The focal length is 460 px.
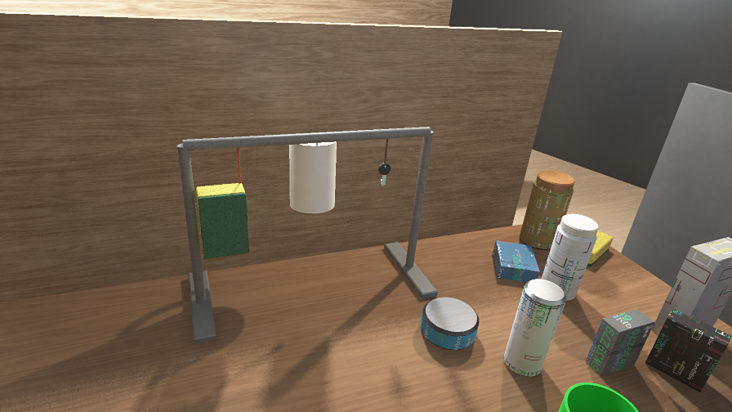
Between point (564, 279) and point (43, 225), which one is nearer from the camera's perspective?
point (564, 279)

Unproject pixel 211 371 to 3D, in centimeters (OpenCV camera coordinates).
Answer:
(-20.4, 21.8, 61.1)

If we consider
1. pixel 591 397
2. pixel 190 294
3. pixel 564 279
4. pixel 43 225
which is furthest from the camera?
pixel 43 225

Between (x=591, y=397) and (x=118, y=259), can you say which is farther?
(x=118, y=259)

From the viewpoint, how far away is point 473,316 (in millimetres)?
694

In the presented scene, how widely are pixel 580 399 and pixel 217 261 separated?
742 millimetres

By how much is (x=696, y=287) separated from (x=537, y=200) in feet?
0.987

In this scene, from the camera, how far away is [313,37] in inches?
33.75

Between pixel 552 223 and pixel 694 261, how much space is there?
0.263 meters

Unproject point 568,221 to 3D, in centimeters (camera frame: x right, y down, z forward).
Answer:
(32.9, 2.6, 75.3)

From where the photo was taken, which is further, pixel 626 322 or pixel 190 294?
pixel 190 294

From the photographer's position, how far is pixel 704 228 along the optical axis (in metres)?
1.041

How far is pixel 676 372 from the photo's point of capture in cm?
65.6

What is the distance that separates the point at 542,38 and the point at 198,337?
3.053 ft

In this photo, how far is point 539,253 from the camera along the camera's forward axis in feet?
3.058

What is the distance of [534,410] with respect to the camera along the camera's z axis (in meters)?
0.595

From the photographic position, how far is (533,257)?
86.8cm

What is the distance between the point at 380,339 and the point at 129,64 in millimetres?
604

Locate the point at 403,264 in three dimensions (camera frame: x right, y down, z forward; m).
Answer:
(0.068, 0.106, 0.842)

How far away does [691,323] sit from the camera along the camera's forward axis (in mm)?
637

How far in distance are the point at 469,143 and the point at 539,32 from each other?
28.6 centimetres

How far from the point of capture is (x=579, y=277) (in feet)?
2.543

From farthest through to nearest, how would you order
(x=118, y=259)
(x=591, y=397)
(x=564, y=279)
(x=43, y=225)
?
(x=118, y=259) → (x=43, y=225) → (x=564, y=279) → (x=591, y=397)
